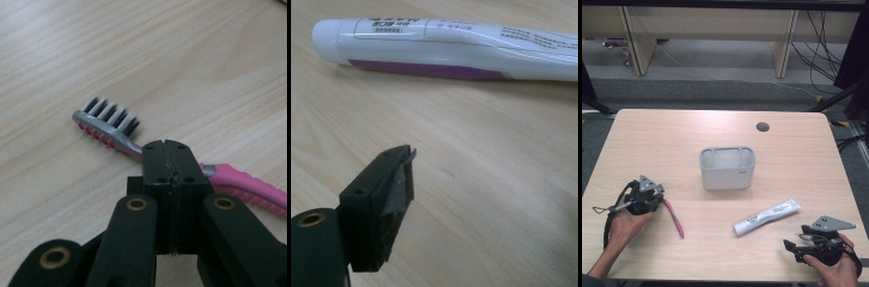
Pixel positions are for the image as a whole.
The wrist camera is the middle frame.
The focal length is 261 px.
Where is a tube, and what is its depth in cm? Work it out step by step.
Position in the image: (483, 50)
Endpoints: (487, 79), (492, 25)
Span in the image = sqrt((492 - 487)^2 + (79 - 25)^2) = 54 px
Real span: about 2.9 cm
Depth = focal length * real span / span in the image = 261 * 2.9 / 54 = 14.0 cm
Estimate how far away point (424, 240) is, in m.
0.12
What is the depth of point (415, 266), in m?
0.12
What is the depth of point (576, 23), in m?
0.18
